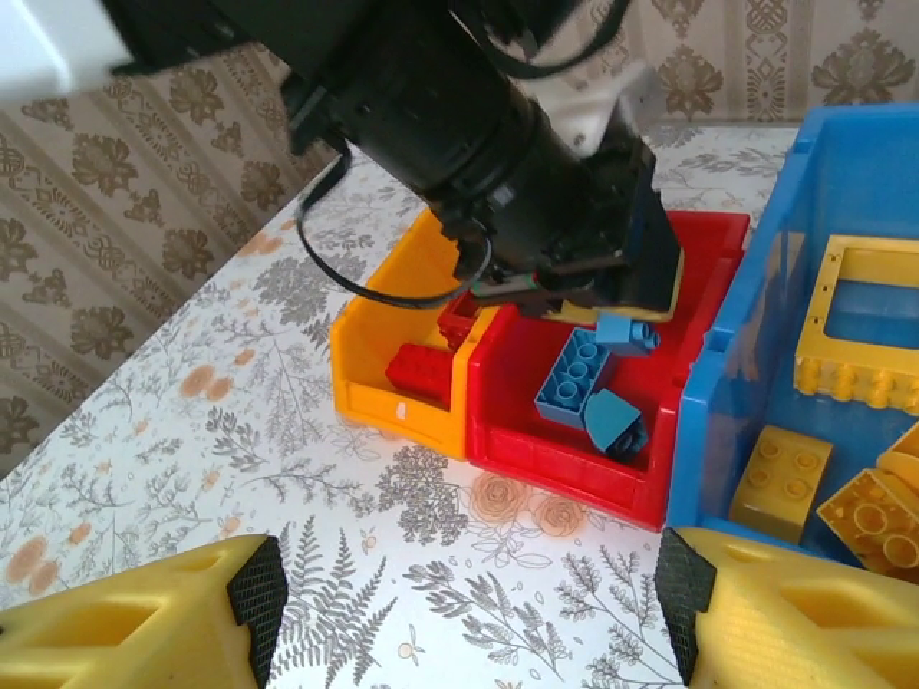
Should someone push the blue lego located at 623,336 leftward, as the camera sees it, to bring it within the gripper's reach?
yes
If the orange lego located at 780,481 gets towed away from the middle of the image, which side goes last, left or right?
left
To stack the blue brick located at 618,431 on top of the orange lego located at 780,481, which way across the picture must the blue brick located at 618,431 be moved, left or right?
right
Working up from the photo's lower edge, would the orange lego located at 780,481 be met later than the blue lego located at 623,336?
no
Turn this photo upside down. Is the blue lego located at 623,336 then to the left or right of the gripper?
left
Sweeping a ruler's edge bottom-to-top across the picture, which object does it meet first, the orange lego located at 780,481 or the blue lego located at 623,336?
the orange lego
